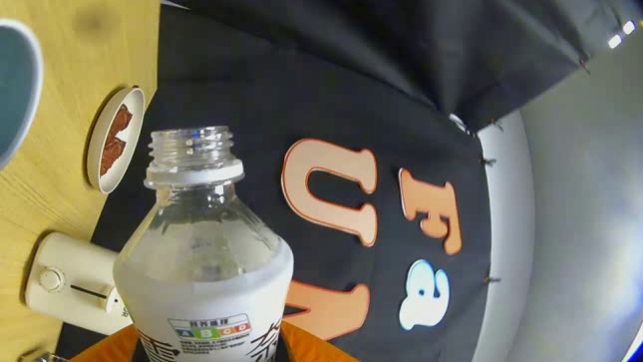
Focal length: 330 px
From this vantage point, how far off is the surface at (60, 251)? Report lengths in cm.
Estimated at 27.0 centimeters.
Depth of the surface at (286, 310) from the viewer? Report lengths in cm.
The camera is 65.6 centimeters from the surface at (286, 310).
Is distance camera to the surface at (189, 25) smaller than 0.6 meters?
No
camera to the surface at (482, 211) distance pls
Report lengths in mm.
About 1360 millimeters from the camera.
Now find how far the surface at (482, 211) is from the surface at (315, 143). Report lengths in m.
The distance is about 0.914 meters.
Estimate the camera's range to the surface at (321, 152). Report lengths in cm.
The depth is 93.5 centimeters.
